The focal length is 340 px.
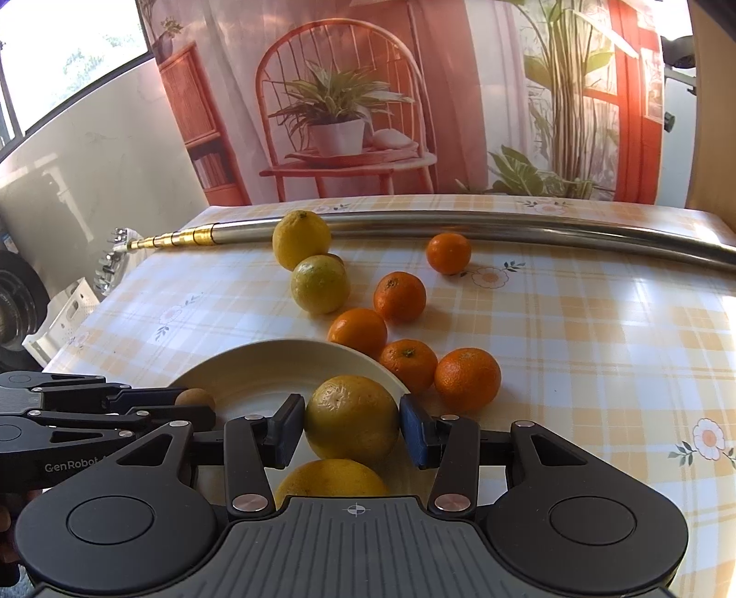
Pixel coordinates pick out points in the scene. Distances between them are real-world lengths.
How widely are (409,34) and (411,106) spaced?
160 mm

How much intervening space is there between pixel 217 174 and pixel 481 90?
0.75 metres

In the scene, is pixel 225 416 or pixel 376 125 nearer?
pixel 225 416

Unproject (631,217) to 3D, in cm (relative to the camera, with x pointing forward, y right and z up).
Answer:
(30.0, 33.9, 12.6)

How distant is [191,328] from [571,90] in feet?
2.37

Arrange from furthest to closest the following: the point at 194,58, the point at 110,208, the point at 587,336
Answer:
the point at 110,208, the point at 194,58, the point at 587,336

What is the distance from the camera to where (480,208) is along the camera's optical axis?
372 mm

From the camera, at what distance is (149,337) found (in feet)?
1.05

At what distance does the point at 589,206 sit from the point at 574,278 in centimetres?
17.8

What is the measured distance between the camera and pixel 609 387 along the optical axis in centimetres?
16.8

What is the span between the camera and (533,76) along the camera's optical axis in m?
0.45

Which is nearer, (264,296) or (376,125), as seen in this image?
(264,296)

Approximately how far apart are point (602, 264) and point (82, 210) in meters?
1.55

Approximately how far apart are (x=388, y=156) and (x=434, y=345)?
0.61 metres

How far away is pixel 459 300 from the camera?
26.0 centimetres

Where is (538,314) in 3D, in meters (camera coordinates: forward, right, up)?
(0.228, 0.138, 0.005)

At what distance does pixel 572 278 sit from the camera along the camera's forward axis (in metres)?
0.25

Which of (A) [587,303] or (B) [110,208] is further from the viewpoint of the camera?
(B) [110,208]

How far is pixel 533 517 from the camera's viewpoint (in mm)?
49

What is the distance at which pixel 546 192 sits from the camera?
0.60 metres

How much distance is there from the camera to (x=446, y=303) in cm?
26.1

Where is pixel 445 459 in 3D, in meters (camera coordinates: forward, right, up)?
(0.074, 0.022, -0.032)

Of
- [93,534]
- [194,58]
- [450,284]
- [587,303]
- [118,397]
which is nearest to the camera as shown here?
[93,534]
